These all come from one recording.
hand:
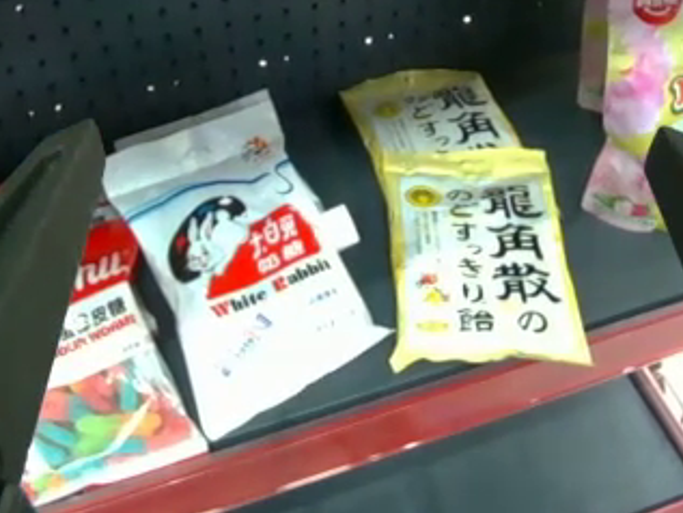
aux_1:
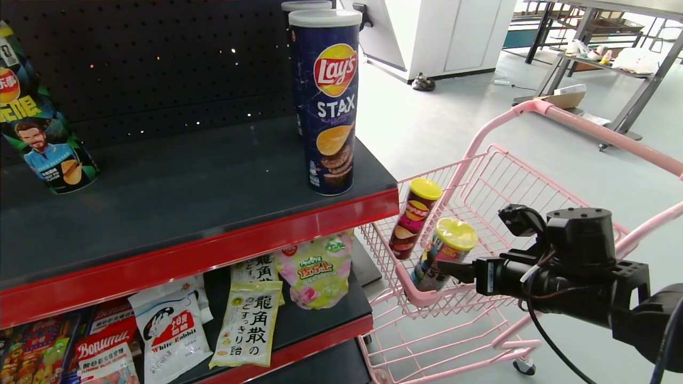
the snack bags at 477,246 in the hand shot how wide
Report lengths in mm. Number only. 121
